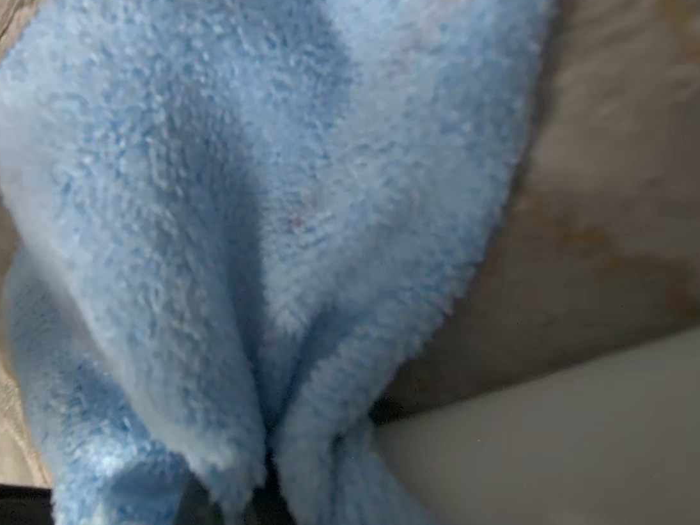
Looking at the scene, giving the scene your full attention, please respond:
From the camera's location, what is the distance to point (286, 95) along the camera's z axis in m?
0.079

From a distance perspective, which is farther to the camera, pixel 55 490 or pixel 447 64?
pixel 55 490

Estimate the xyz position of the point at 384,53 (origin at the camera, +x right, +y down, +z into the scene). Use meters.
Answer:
(0.006, -0.034, 0.075)

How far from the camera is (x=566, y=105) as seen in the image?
7.2cm

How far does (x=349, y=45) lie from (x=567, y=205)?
4.3cm

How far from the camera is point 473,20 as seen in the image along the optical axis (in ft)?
0.229

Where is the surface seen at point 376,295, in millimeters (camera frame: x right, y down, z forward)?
(4, 6, 89)

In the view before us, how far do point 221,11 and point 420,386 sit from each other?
0.266 feet

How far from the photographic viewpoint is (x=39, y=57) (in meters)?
0.071

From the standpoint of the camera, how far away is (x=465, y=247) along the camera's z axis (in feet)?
0.279

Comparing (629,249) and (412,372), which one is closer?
(629,249)

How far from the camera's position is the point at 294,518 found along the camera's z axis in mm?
80

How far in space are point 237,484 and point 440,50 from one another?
0.079 m

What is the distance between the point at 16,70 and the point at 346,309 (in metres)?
0.083

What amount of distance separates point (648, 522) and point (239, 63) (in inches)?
3.85

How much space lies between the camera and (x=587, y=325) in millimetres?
80

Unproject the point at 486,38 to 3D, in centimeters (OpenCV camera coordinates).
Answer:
(2.0, -3.3, 7.1)

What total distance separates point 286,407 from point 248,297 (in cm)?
2.2

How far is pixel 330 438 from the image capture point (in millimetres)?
90

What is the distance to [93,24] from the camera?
0.226 ft
